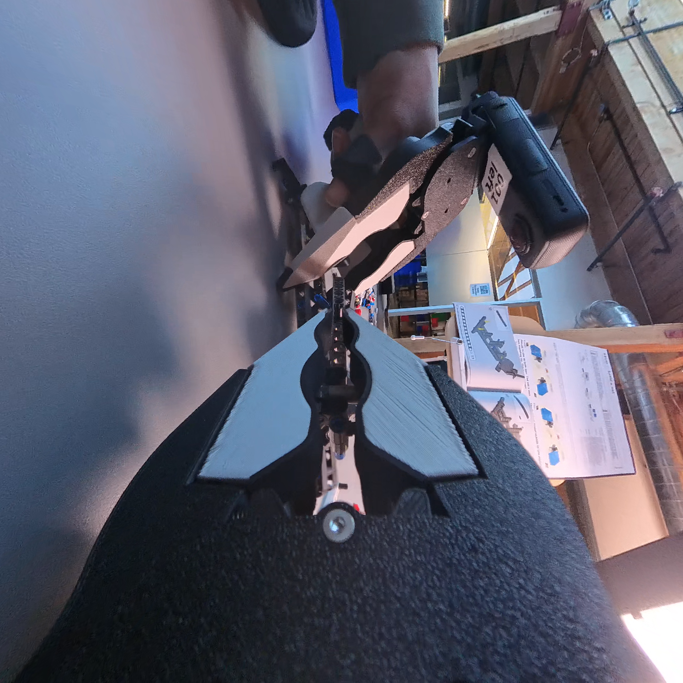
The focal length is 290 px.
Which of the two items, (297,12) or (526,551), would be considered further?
(297,12)

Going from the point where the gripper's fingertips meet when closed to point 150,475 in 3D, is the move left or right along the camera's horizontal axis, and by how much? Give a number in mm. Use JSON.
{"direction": "left", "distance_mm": 43}

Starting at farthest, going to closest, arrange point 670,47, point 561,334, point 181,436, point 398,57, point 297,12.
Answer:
1. point 670,47
2. point 561,334
3. point 297,12
4. point 398,57
5. point 181,436

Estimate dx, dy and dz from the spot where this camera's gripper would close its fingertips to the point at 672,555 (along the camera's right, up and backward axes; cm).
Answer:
(51.3, -34.6, -29.2)

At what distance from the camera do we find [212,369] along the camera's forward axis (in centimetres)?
12.8

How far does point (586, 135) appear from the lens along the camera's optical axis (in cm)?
417.6

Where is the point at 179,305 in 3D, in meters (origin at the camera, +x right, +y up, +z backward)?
(-0.064, 0.014, -0.113)

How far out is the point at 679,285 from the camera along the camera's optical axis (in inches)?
119.34

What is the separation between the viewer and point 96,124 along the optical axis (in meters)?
0.086

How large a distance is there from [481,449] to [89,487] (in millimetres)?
105

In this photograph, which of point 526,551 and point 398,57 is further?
point 398,57

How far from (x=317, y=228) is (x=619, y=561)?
0.747 meters

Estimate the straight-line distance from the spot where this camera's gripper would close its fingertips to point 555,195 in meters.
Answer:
0.137

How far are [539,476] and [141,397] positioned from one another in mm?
116

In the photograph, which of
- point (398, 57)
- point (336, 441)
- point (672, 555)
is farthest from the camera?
point (672, 555)

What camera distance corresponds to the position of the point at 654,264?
329.6 cm

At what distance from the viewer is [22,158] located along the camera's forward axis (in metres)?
0.069

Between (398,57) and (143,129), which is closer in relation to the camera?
(143,129)

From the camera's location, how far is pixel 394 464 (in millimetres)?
67

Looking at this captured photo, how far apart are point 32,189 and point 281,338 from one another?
134 mm

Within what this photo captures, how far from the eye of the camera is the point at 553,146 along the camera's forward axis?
4.477 m

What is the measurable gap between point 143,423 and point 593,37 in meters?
6.323

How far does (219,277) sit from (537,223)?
175 millimetres

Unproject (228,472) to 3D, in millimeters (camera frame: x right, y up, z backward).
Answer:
(-25, -29, -64)

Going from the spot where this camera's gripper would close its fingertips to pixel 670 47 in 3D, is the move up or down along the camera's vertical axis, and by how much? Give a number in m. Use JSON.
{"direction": "up", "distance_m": 3.314}

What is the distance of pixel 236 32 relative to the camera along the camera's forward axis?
0.161 metres

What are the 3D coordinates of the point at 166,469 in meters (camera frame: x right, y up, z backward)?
(-0.040, -0.029, -0.065)
